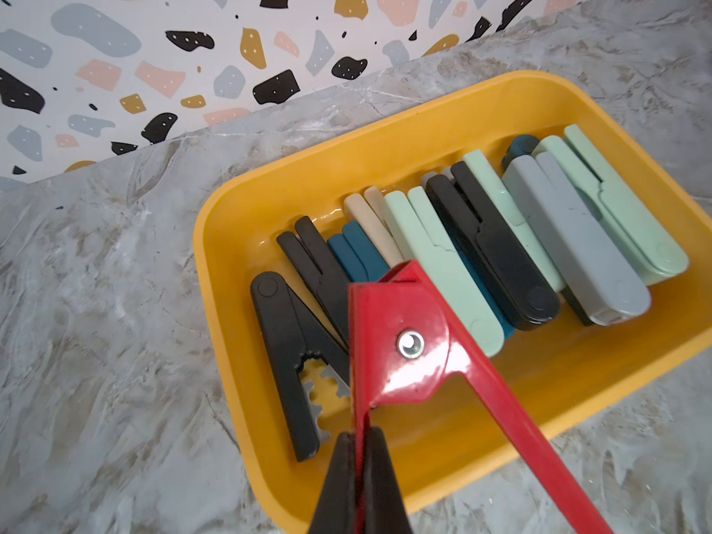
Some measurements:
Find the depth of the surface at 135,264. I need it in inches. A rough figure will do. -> 12 inches.
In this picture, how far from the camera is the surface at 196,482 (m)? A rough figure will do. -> About 0.22 metres.
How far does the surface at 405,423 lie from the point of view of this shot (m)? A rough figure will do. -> 0.23 metres or so.
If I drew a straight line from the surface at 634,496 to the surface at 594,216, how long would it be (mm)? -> That's roughly 200 millimetres.
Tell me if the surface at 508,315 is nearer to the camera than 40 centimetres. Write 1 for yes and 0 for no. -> 1
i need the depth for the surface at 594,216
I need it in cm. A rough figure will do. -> Roughly 25 centimetres.
